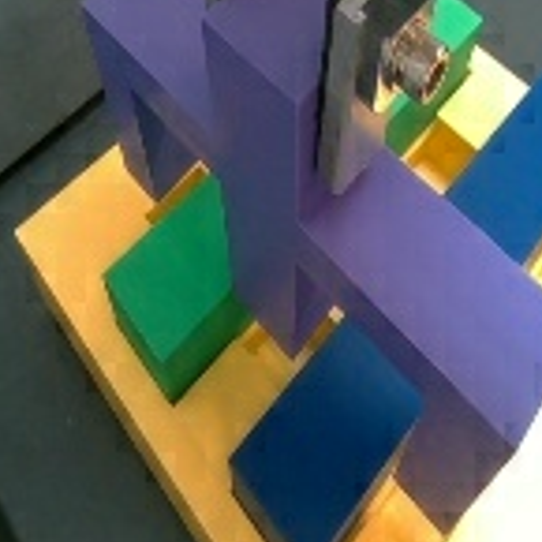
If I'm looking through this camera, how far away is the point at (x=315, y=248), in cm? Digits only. 15.3
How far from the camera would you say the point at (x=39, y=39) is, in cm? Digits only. 33.7
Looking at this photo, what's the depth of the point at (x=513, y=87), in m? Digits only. 0.301
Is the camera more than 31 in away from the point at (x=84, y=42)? No.
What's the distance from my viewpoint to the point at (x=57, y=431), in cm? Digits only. 28.0
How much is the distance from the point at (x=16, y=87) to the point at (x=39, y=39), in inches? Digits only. 1.0
